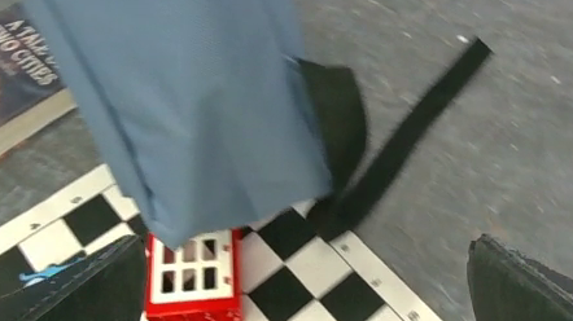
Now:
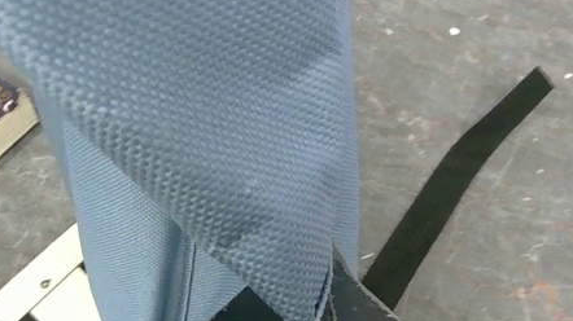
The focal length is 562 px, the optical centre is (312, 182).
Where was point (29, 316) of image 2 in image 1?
[100, 194]
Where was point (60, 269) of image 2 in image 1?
hidden
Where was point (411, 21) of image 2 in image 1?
[427, 29]
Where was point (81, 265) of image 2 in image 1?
hidden
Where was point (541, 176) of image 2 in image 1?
[513, 151]
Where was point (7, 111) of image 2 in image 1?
hidden
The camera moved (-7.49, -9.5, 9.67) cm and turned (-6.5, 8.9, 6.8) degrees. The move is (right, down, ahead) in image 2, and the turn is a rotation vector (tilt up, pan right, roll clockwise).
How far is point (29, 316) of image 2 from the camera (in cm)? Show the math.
Same point in image 1: (100, 194)
Lens distortion: small
Without the rotation = (100, 194) rotated by (6.5, -8.9, -6.8) degrees = (-8, 161)
Shift in y = 161 - 316 = -155 px
Pixels from centre = 161 - 182 = -21 px
Depth = (focal length * move down - pixels from centre * move ahead) / shift = (562 * (-9.5) - (-21) * 9.67) / (-155) = (-5339 - (-203.07)) / (-155) = -5135.93 / (-155) = 33.1 cm
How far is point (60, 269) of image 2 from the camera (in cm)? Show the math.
Same point in image 1: hidden, so can't triangulate
Depth by eye: about 34.5 cm
